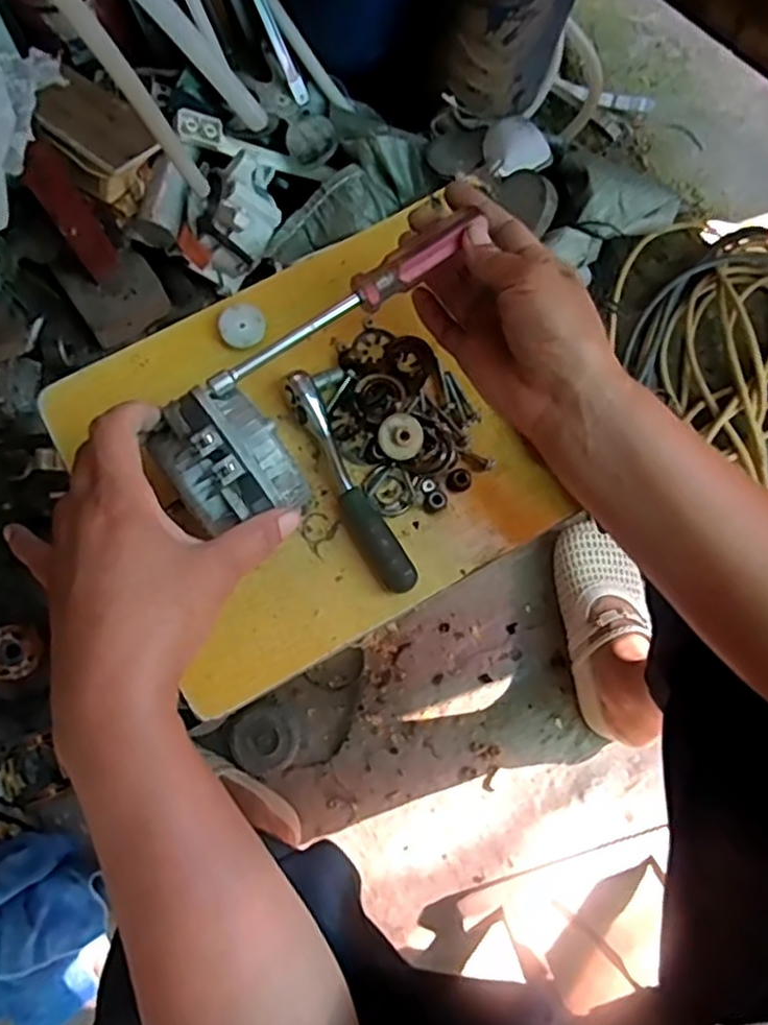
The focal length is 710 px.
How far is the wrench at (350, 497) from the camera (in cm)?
44.1
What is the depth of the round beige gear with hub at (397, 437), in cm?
43.6
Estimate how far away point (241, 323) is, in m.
0.454
